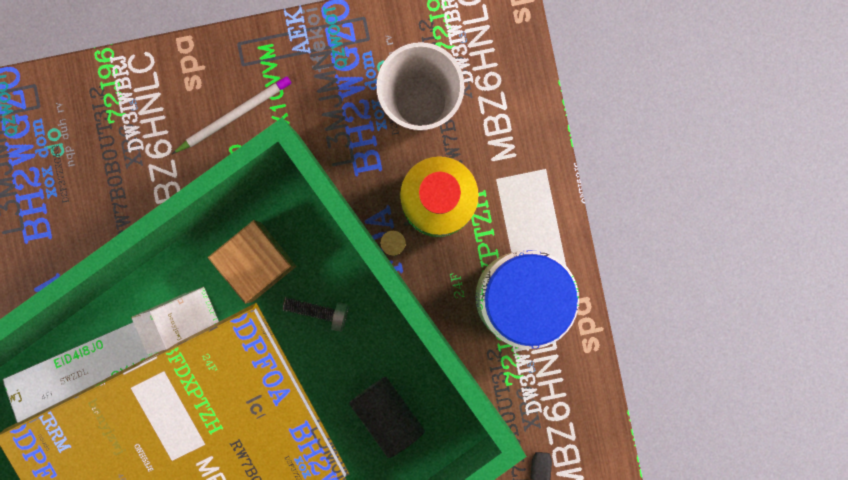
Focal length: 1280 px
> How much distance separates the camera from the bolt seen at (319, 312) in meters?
1.018 meters
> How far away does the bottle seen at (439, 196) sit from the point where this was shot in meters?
0.918 meters
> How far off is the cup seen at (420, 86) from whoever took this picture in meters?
1.037 meters
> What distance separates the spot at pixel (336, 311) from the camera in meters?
1.012 meters
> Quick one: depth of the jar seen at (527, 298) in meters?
0.925 meters
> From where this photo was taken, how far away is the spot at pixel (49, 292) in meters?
0.918 meters
